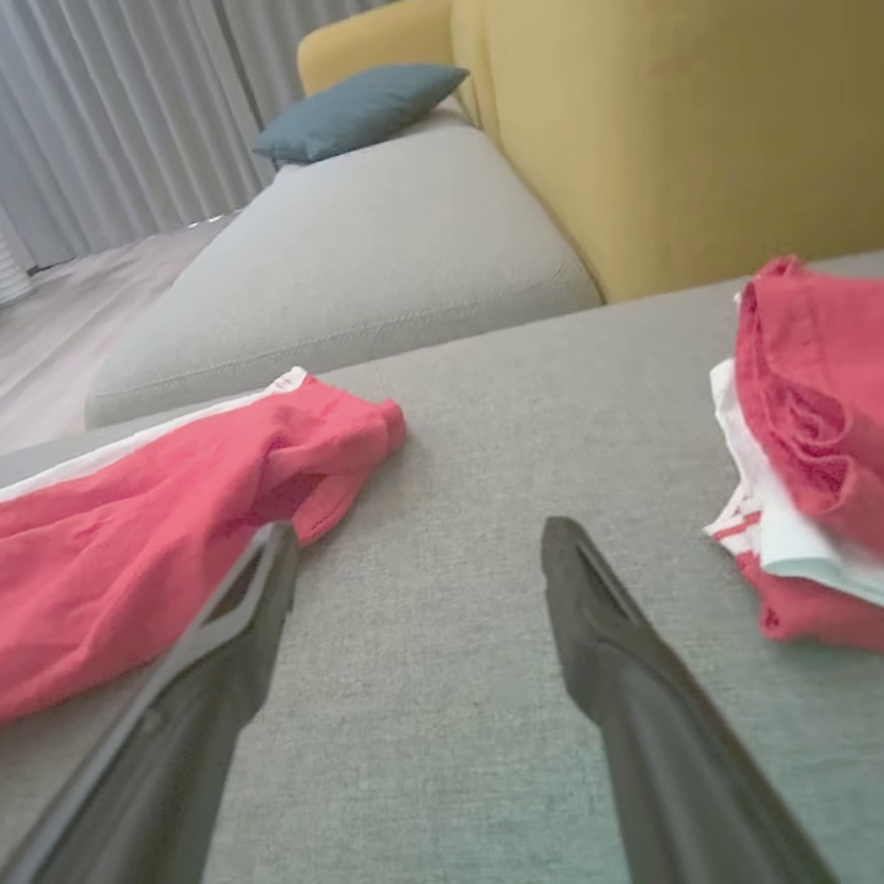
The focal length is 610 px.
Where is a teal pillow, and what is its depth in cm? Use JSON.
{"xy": [351, 114], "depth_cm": 147.3}
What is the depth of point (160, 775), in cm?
6.4
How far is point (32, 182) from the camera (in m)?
3.435
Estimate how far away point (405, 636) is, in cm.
19.9
